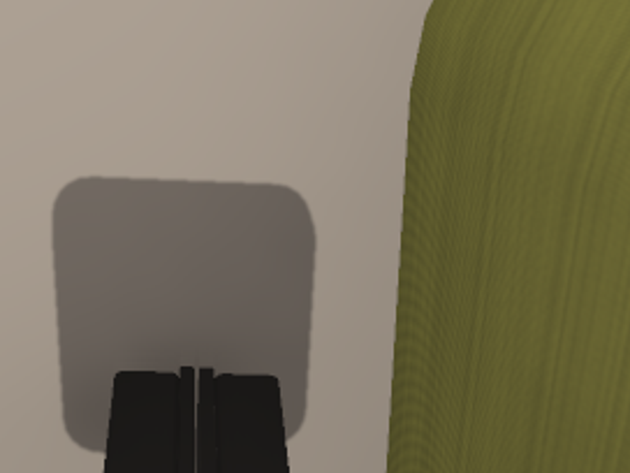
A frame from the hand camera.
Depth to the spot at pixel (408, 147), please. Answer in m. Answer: It's about 0.134 m away.
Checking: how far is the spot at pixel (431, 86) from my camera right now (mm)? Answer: Close to 125 mm.
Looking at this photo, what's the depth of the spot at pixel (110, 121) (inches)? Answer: Around 4.5 in.
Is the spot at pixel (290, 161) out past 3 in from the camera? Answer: yes
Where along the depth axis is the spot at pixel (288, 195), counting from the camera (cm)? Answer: The camera is 12.9 cm from the spot at pixel (288, 195).
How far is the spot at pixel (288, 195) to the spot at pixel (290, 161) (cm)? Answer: It comes to 0.5 cm.
